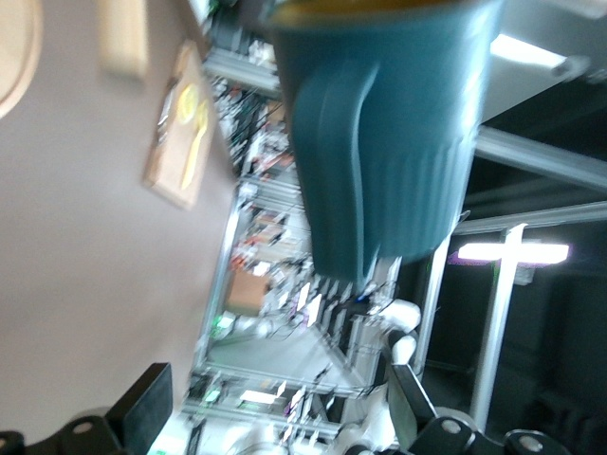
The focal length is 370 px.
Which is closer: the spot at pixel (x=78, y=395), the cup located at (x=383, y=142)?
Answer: The cup located at (x=383, y=142).
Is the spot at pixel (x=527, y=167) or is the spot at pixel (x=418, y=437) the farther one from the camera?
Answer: The spot at pixel (x=527, y=167).
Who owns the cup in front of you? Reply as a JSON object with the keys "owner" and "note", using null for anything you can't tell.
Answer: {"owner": null, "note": "I can't tell who owns the cup from the photo."}
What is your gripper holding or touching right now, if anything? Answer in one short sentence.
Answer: My gripper doesn't appear to be holding or touching anything.
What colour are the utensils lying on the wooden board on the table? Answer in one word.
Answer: Yellow
